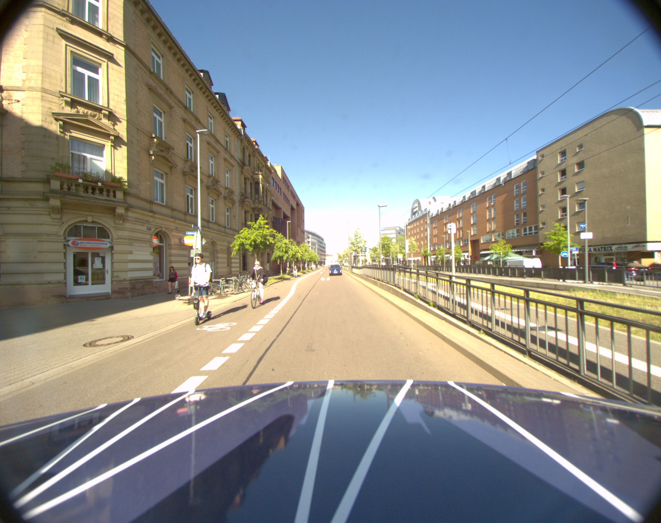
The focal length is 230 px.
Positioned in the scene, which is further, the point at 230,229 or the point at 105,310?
the point at 230,229

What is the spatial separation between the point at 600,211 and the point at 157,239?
156 feet

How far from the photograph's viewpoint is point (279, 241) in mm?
30771

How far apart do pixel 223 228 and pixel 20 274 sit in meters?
12.9

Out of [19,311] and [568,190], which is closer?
[19,311]

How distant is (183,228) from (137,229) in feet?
12.1

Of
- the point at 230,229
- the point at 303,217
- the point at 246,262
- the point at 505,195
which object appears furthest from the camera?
the point at 303,217

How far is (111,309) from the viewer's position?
31.4 feet

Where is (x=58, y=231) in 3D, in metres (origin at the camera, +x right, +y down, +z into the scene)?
(-11.75, -1.39, 9.96)

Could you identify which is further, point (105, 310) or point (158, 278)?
point (158, 278)

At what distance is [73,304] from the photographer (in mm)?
10197

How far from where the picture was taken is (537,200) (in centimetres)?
3896

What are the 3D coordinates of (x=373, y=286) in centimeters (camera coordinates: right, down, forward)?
(271, 144, 1494)

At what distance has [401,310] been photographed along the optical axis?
7.41 metres

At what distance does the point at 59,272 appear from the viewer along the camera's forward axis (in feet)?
32.7

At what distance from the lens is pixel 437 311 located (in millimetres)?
6002

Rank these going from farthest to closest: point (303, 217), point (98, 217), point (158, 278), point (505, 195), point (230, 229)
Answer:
point (303, 217), point (505, 195), point (230, 229), point (158, 278), point (98, 217)

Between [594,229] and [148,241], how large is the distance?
155 ft

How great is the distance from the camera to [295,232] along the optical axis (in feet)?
207

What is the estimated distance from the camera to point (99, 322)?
7526mm

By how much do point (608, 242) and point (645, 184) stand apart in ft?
22.6

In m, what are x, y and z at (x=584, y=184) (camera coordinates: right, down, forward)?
(33.77, -10.61, 31.05)

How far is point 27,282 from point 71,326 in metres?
5.35
